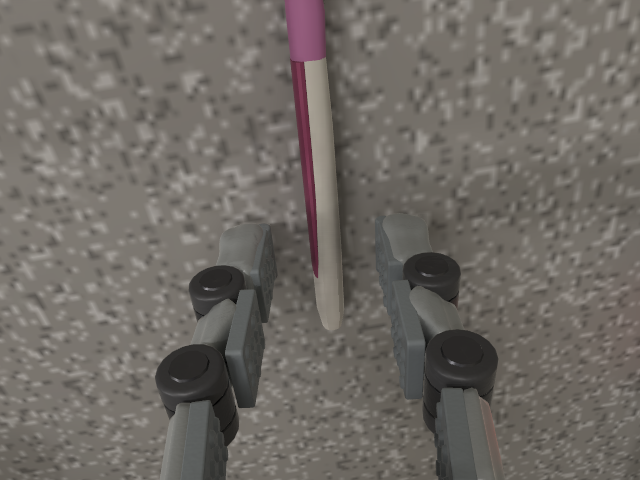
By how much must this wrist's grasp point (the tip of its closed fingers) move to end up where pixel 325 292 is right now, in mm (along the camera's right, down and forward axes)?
(0, 7, 22)

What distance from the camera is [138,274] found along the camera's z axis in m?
0.159

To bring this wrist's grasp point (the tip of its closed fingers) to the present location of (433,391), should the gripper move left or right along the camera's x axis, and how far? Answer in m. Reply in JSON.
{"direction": "right", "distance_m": 0.020}

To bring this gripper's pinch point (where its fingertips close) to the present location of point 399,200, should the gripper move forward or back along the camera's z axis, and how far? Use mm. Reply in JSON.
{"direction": "forward", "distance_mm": 23}

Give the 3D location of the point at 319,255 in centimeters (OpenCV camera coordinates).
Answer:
(0.0, 0.4, 14.5)

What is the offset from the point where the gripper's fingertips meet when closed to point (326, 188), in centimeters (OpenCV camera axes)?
(0.0, -2.3, 0.4)

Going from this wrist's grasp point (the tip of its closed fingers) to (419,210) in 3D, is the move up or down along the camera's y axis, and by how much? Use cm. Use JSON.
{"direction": "up", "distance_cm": 1.8}

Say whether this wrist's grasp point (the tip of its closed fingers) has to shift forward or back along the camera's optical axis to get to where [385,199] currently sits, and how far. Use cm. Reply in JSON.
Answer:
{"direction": "forward", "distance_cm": 2.3}

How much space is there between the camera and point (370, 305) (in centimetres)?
17.4

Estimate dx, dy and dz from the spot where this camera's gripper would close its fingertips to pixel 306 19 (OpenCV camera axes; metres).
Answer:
(-0.004, -0.058, -0.017)

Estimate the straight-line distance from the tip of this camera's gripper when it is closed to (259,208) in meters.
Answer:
0.034

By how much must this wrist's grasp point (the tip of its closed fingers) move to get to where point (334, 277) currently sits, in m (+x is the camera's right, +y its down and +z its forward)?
(0.003, 0.002, 0.019)

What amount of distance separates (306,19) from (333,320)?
87mm

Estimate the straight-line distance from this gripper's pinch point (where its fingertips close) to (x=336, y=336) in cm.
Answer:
5.7

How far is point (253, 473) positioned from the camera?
218mm

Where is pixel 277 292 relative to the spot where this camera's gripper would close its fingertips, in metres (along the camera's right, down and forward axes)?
(-0.015, 0.008, 0.038)

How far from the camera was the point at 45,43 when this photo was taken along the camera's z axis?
0.400 feet

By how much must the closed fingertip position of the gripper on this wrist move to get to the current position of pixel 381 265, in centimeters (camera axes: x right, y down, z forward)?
(1.5, -0.2, 0.2)
